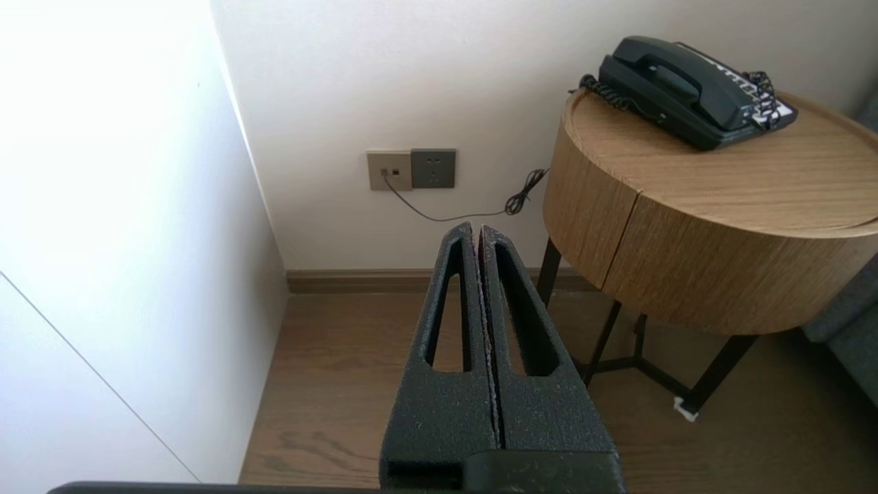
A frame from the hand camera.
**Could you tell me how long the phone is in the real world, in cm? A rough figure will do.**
23

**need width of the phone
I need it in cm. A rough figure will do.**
10

